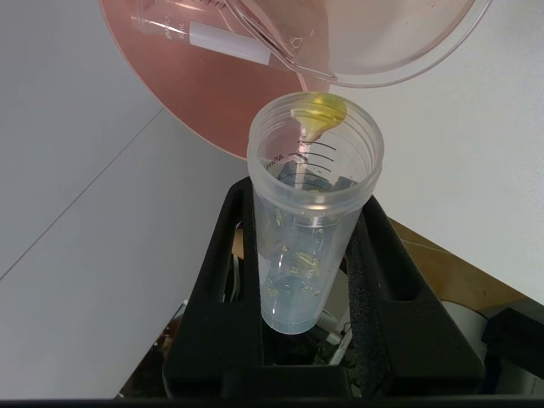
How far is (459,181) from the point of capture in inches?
10.92

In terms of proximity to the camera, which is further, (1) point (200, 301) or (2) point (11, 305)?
(2) point (11, 305)

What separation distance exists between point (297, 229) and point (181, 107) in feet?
0.692

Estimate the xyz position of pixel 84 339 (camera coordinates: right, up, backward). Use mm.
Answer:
(-243, -175, -470)

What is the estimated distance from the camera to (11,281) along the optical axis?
351mm

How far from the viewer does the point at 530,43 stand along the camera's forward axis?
175 millimetres

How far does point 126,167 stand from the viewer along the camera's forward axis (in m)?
0.423

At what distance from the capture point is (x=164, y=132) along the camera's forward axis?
452mm

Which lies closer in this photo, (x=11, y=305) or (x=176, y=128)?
(x=11, y=305)

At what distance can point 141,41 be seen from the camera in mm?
247

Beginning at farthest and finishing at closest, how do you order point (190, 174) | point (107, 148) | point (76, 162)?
point (190, 174) > point (107, 148) > point (76, 162)

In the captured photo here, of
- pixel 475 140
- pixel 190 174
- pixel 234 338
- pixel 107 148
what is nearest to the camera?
pixel 234 338

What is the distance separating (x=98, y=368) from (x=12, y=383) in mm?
129

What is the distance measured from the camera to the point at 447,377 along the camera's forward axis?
0.064 m

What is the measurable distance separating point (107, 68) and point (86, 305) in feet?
0.962

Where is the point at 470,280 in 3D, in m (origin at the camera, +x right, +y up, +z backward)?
(0.897, -0.344, -1.651)

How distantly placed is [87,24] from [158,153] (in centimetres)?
19.2

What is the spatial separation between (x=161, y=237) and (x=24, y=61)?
0.327 m

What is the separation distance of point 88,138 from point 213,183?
0.282m

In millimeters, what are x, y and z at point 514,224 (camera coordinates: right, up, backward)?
(186, -15, -279)

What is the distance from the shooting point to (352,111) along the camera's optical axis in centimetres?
10.4

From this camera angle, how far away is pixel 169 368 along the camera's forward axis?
6.6cm

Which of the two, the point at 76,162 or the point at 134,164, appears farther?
the point at 134,164
